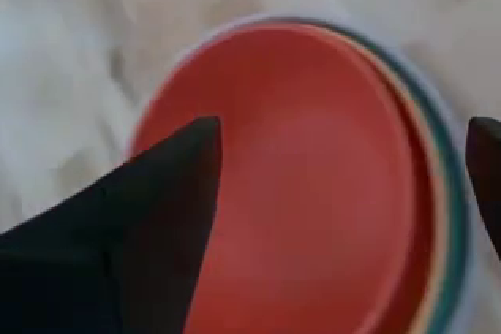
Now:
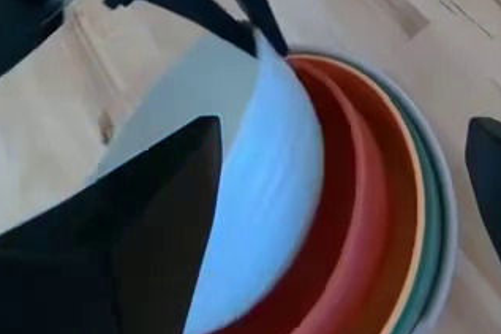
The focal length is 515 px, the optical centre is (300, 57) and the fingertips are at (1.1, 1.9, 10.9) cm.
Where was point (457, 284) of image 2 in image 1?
[480, 296]
